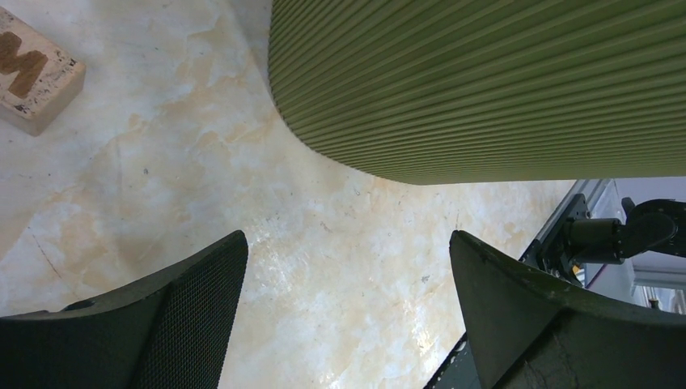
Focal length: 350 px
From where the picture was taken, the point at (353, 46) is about 5.9 in away.
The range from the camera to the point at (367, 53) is 5.8 in.
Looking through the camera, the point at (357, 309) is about 10.0 in away.
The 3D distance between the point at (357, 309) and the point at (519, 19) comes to 8.2 in.
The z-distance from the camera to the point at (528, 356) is 3.3 in.
